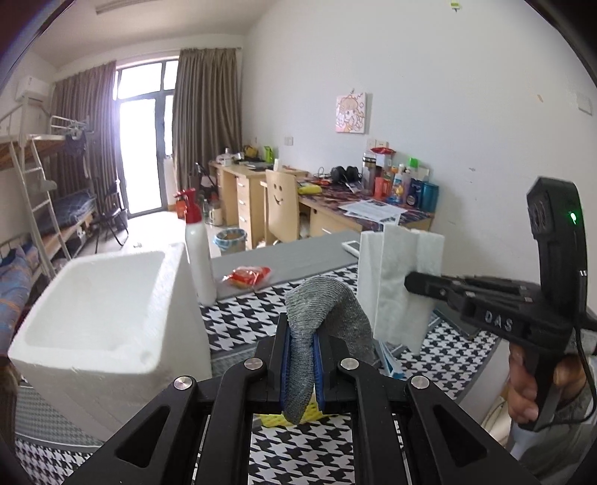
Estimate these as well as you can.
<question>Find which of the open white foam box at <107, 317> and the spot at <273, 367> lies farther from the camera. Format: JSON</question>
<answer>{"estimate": "open white foam box at <107, 317>"}</answer>
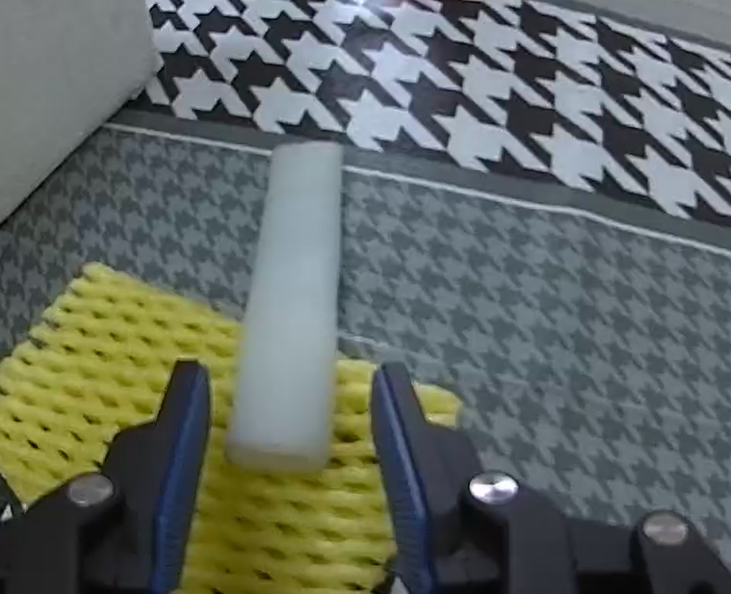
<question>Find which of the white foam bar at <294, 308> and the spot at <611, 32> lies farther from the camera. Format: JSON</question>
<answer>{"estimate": "spot at <611, 32>"}</answer>
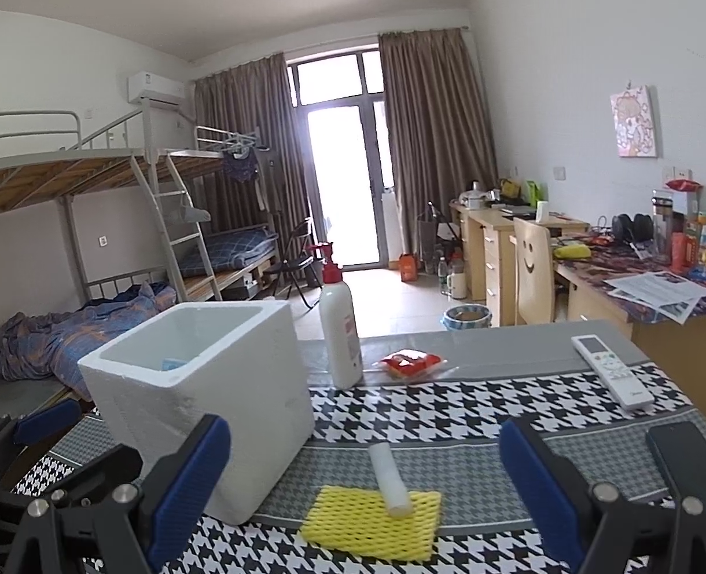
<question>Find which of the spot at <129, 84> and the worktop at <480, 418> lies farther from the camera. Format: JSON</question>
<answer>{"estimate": "spot at <129, 84>"}</answer>
